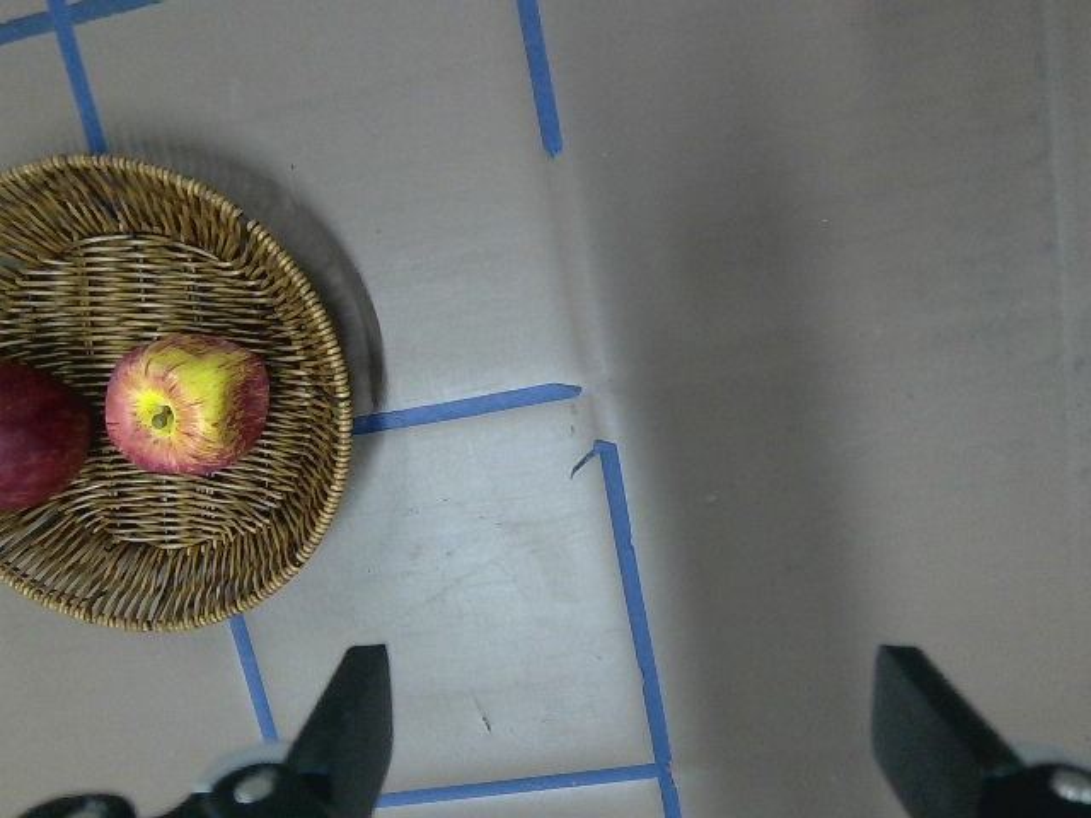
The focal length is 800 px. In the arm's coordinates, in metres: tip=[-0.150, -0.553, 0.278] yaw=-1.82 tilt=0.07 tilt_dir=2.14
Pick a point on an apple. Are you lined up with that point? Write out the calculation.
Apple: at (188, 396)
Where the gripper would land: (617, 351)
Offset right in the image ≈ -0.195 m
Offset up in the image ≈ -0.006 m
Image right, in the arm's axes = (cos(yaw), sin(yaw)) = (cos(-1.82), sin(-1.82)) = (-0.247, -0.969)
Image up, in the arm's axes = (-sin(yaw), cos(yaw)) = (0.969, -0.247)
Move = offset right * image right + offset up * image up = -0.195 * (-0.247, -0.969) + (-0.006) * (0.969, -0.247) = (0.042, 0.190) m
Target = tip + move = (-0.150, -0.553) + (0.042, 0.190) = (-0.108, -0.363) m
Length of the move = sqrt(0.042^2 + 0.190^2) = 0.195 m
Lined up (within 0.02 m)? 0.195 >= 0.02, so no
